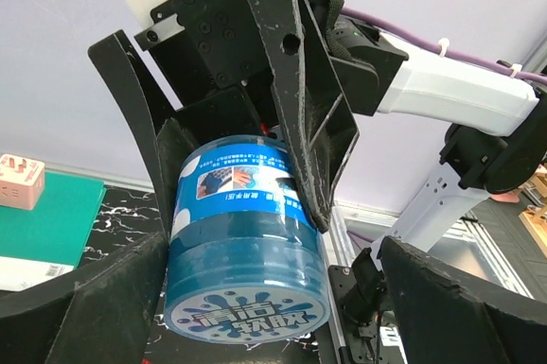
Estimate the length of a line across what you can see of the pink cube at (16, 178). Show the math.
True span ≈ 8.2 cm
Endpoints: (11, 207), (20, 157)
Apparent span = √((20 - 11)² + (207 - 157)²) = 51 px
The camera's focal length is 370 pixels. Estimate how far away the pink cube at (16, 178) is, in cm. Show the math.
Depth = focal length × true span / apparent span = 370 × 8.2 / 51 = 59.5 cm
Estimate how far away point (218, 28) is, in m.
0.183
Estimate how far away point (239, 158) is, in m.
0.152
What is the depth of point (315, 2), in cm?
24.7
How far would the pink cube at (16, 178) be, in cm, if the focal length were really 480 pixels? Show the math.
Depth = focal length × true span / apparent span = 480 × 8.2 / 51 = 77.2 cm
